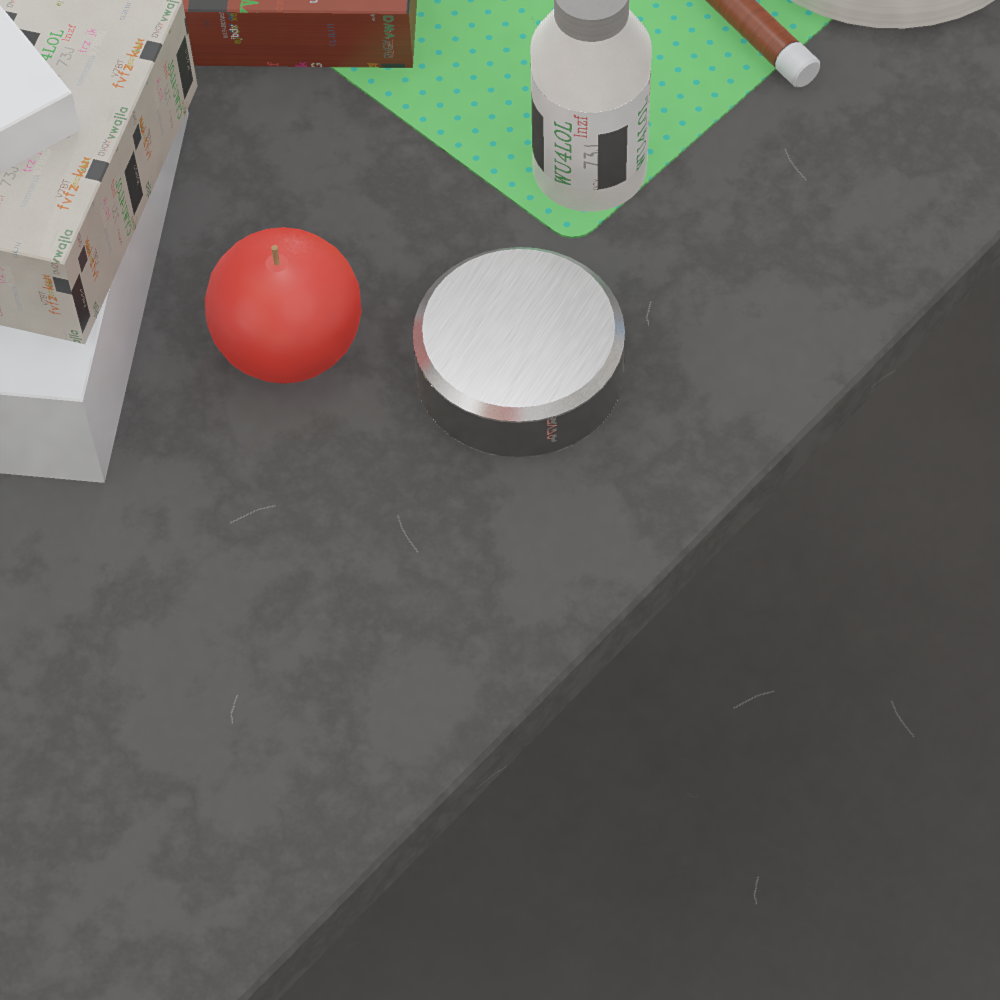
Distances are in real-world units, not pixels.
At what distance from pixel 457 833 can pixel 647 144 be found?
76.7cm

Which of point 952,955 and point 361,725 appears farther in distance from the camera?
point 952,955

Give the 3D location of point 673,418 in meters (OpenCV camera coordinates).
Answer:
(0.070, -0.033, 1.122)

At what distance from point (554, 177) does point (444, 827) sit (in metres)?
0.29

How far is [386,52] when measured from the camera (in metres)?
1.21

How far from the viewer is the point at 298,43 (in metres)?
1.21

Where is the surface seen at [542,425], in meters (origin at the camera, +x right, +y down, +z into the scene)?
(0.017, -0.029, 1.090)

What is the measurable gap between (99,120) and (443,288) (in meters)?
0.15

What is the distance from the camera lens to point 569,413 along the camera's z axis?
3.576 ft

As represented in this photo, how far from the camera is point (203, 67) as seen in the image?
1224 mm

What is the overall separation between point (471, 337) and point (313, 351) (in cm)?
6.3

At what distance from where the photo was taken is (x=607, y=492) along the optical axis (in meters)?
1.10

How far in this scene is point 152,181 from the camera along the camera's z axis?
3.638ft

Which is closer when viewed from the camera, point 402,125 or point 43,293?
point 43,293

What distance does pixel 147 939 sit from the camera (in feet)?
3.31

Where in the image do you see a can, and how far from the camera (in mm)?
[519, 352], 1098 mm

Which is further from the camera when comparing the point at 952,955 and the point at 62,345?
the point at 952,955

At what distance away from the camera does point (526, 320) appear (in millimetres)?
1106
